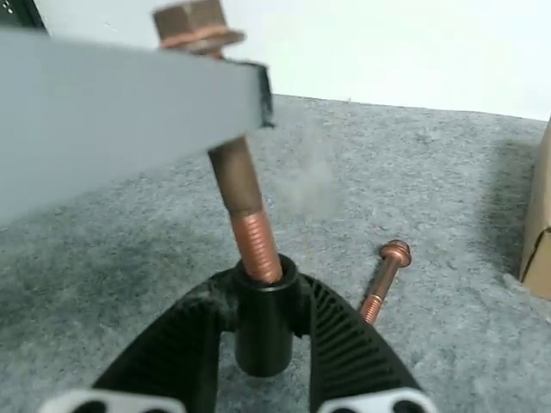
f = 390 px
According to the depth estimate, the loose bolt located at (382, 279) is 24.2 centimetres from the camera.
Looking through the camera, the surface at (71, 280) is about 26.9 centimetres away.
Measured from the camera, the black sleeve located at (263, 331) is 11.3 centimetres away.
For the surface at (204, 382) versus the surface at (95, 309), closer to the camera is the surface at (204, 382).
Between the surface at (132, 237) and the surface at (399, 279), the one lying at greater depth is the surface at (132, 237).
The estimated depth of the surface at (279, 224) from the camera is 30.6 centimetres.
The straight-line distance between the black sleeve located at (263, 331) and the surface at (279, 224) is 19.4 centimetres.
